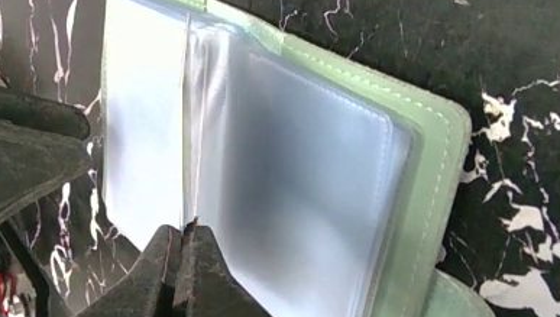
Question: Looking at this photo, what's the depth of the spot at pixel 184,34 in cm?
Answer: 19.0 cm.

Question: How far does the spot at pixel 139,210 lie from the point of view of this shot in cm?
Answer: It's about 23.3 cm away.

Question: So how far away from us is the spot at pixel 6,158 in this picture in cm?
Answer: Somewhere near 21.1 cm.

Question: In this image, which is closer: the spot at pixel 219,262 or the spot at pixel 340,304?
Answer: That would be the spot at pixel 219,262.

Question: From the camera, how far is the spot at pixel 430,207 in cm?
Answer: The depth is 14.2 cm.

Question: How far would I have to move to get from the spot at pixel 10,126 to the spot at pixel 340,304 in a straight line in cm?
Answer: Around 12.7 cm.

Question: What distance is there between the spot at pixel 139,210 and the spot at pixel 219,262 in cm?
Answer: 12.6 cm

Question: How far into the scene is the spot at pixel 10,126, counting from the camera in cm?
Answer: It's 20.9 cm away.

